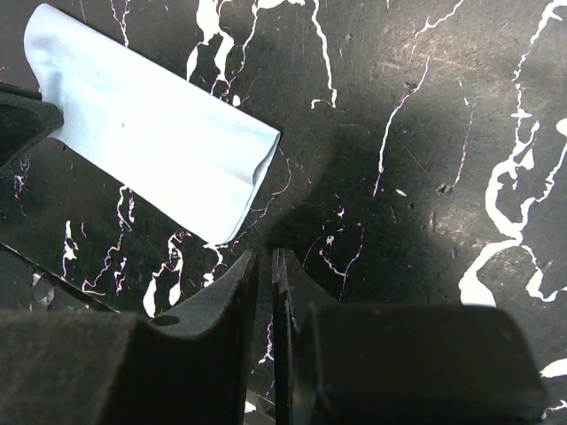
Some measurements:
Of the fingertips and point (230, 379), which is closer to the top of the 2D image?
the fingertips

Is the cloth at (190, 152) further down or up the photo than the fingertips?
up

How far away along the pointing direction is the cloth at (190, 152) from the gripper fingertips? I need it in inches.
1.8 in

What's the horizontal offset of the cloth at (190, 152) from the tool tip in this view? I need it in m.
left: 0.036 m

